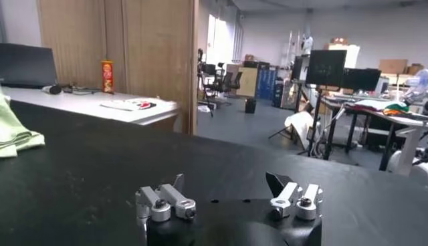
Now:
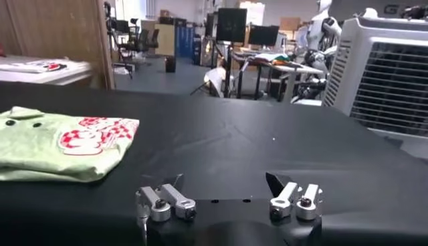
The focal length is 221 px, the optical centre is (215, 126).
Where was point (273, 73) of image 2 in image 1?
[371, 122]
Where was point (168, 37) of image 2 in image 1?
[250, 79]
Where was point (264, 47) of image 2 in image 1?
[360, 91]
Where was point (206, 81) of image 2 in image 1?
[288, 126]
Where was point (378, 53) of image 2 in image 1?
out of view
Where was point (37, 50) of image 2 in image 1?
[137, 89]
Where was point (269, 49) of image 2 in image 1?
[367, 94]
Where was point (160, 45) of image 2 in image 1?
[241, 86]
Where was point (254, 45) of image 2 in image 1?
[347, 89]
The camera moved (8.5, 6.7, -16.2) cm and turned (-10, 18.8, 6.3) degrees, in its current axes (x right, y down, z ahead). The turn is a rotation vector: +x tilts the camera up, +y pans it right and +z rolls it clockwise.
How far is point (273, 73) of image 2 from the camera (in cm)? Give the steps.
Same point in image 1: (371, 122)
Lens distortion: small
With the camera's turn undone = (371, 122) rotated by (10, -18.8, -6.3) degrees = (279, 75)
Shift in x = 279 - 273 = 6 px, too small to triangulate
Depth ≈ 401.2 cm
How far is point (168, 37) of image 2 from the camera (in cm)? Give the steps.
Same point in image 1: (250, 79)
Lens distortion: small
With the camera's turn undone = (250, 79) rotated by (10, -18.8, -6.3) degrees = (169, 36)
Shift in x = 169 - 168 = 1 px, too small to triangulate
Depth ≈ 704.8 cm
